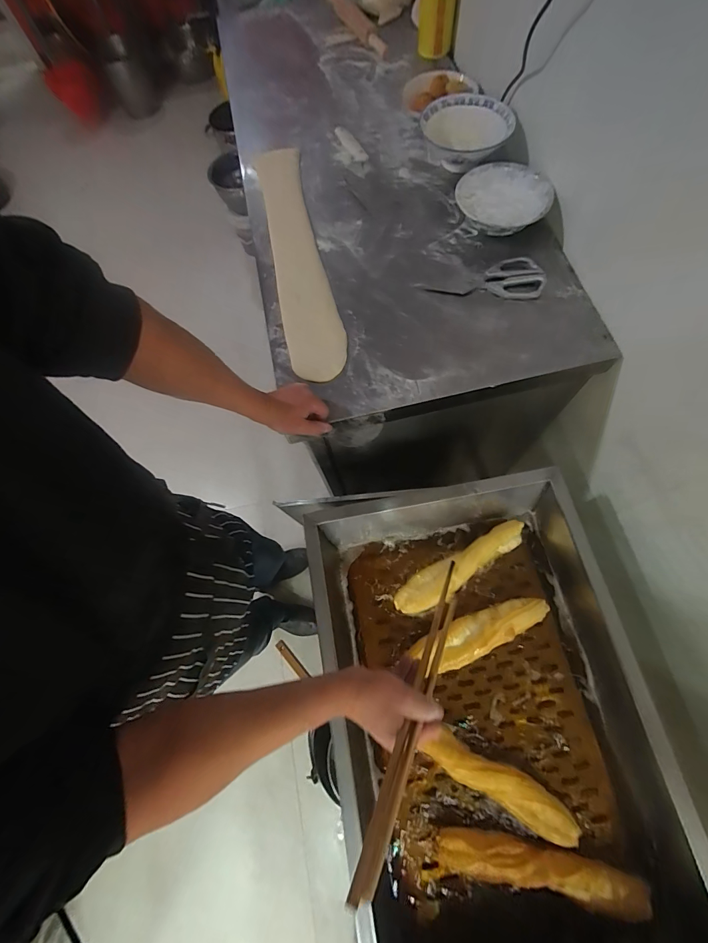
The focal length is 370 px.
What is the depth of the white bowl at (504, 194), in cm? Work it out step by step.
Edges: (454, 197), (555, 197)
Real size across the line of sight ≈ 20.5 cm
Size in the image = 555 − 454 = 101 px
Distance from the camera = focal length × real size / size in the image = 370 × 20.5 / 101 = 75.1 cm
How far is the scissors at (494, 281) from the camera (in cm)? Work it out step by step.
Edges: (416, 285), (545, 285)
Real size across the line of sight ≈ 25.0 cm
Size in the image = 545 − 416 = 129 px
Distance from the camera = focal length × real size / size in the image = 370 × 25.0 / 129 = 71.7 cm
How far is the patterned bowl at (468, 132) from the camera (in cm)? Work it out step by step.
Edges: (419, 124), (516, 124)
Real size across the line of sight ≈ 19.9 cm
Size in the image = 516 − 419 = 97 px
Distance from the camera = focal length × real size / size in the image = 370 × 19.9 / 97 = 75.9 cm
